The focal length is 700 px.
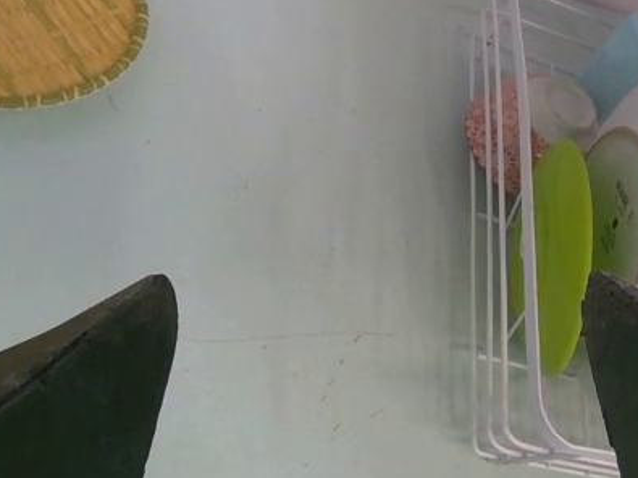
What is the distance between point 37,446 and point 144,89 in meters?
0.419

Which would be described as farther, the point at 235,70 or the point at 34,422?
the point at 235,70

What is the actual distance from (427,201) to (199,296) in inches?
7.44

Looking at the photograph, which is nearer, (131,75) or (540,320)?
(540,320)

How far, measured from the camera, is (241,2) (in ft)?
1.816

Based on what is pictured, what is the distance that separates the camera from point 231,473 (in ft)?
1.268

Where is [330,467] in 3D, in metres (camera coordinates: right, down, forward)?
(0.008, 0.130, 0.404)

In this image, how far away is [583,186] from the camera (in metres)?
0.379

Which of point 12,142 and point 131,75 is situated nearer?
point 12,142

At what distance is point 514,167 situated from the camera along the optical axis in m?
0.500

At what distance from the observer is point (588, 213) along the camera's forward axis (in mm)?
376

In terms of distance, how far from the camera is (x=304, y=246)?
0.468m

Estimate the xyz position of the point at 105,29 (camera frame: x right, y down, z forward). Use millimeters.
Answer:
(-144, -143, 482)

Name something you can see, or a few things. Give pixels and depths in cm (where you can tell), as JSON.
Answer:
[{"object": "speckled bowl", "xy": [501, 134], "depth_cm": 48.4}, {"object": "rack", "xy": [493, 299]}]

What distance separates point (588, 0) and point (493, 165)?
1.099 feet

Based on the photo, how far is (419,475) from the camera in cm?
41.8

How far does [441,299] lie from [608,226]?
130mm

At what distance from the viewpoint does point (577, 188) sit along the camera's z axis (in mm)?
382
